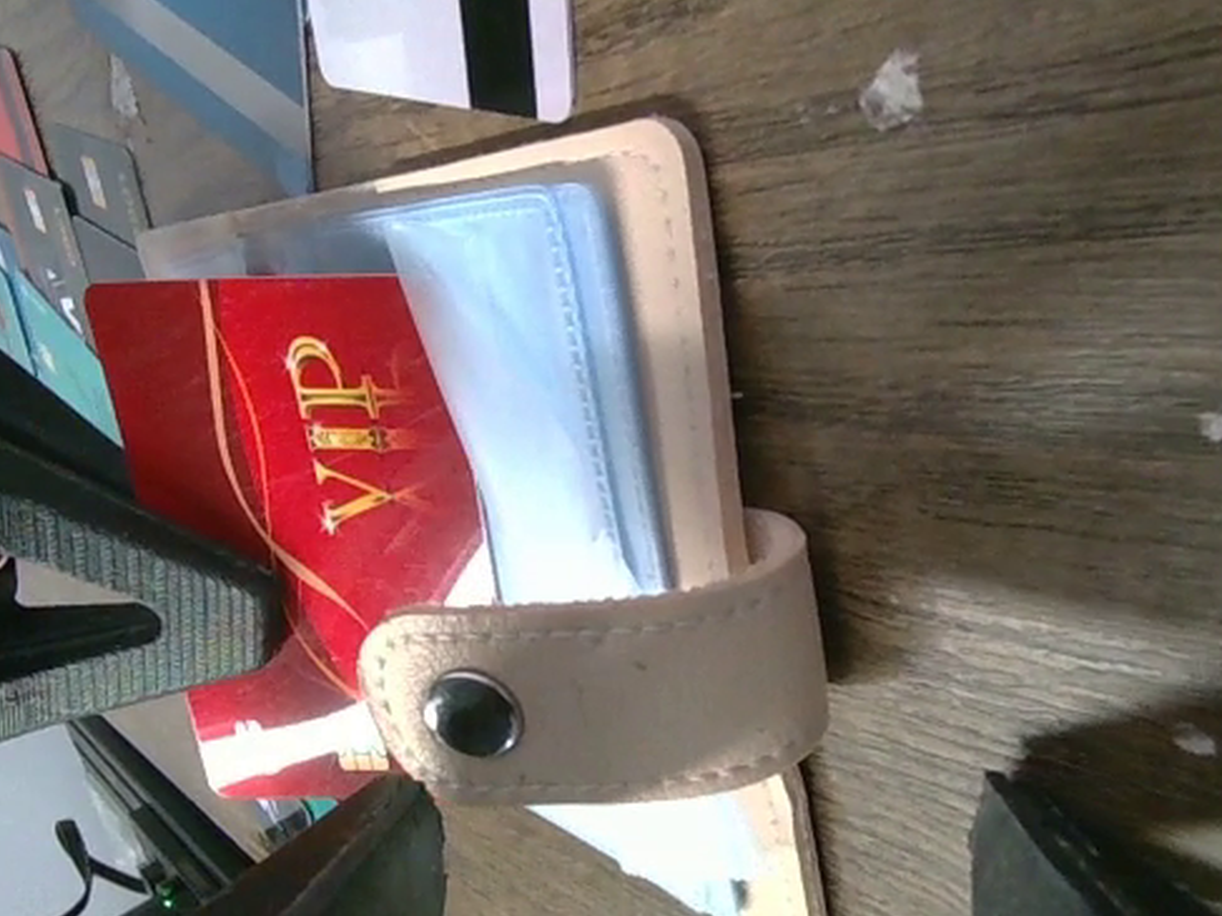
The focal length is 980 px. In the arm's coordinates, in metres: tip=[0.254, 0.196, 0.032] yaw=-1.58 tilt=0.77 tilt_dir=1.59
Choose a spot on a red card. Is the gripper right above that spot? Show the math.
Red card: at (282, 415)
Where the gripper would land: (843, 726)
Offset right in the image ≈ -0.078 m
Offset up in the image ≈ 0.022 m
Image right, in the arm's axes = (cos(yaw), sin(yaw)) = (cos(-1.58), sin(-1.58)) = (-0.009, -1.000)
Image up, in the arm's axes = (-sin(yaw), cos(yaw)) = (1.000, -0.009)
Move = offset right × image right + offset up × image up = -0.078 × (-0.009, -1.000) + 0.022 × (1.000, -0.009) = (0.023, 0.078) m
Target = tip + move = (0.254, 0.196) + (0.023, 0.078) = (0.277, 0.274) m
Length of the move = √(0.023² + 0.078²) = 0.081 m
Lined up (within 0.02 m)? 0.081 ≥ 0.02, so no
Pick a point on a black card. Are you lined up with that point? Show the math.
Black card: at (99, 171)
Where the gripper would land: (843, 726)
Offset right in the image ≈ -0.203 m
Offset up in the image ≈ 0.040 m
Image right, in the arm's axes = (cos(yaw), sin(yaw)) = (cos(-1.58), sin(-1.58)) = (-0.009, -1.000)
Image up, in the arm's axes = (-sin(yaw), cos(yaw)) = (1.000, -0.009)
Move = offset right × image right + offset up × image up = -0.203 × (-0.009, -1.000) + 0.040 × (1.000, -0.009) = (0.042, 0.203) m
Target = tip + move = (0.254, 0.196) + (0.042, 0.203) = (0.296, 0.399) m
Length of the move = √(0.042² + 0.203²) = 0.207 m
Lined up (within 0.02 m)? 0.207 ≥ 0.02, so no
